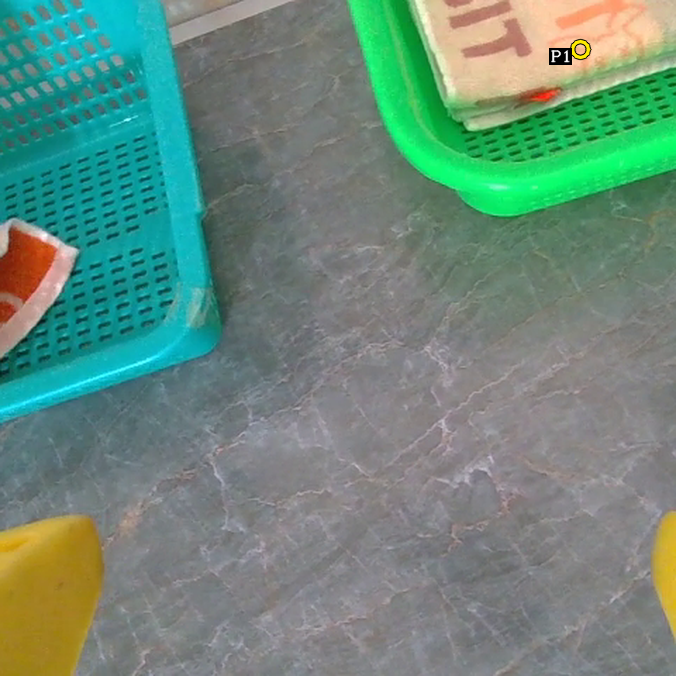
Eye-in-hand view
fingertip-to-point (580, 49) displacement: Right by 12 cm, then up by 8 cm, then forward by 30 cm
